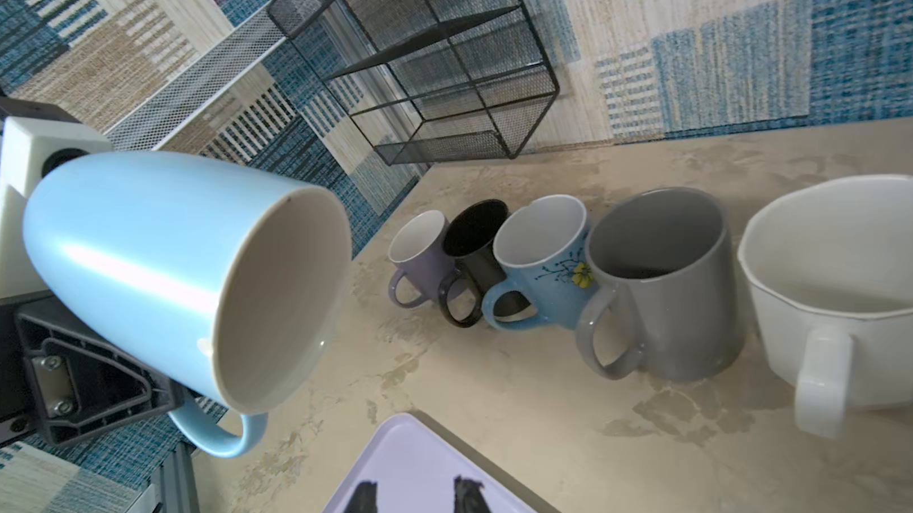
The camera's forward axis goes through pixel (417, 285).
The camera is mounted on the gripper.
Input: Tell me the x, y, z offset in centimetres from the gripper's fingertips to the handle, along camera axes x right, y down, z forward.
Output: (-8.1, 1.3, 7.3)
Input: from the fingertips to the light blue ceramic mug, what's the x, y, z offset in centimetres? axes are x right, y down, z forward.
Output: (-8.6, -5.9, 2.4)
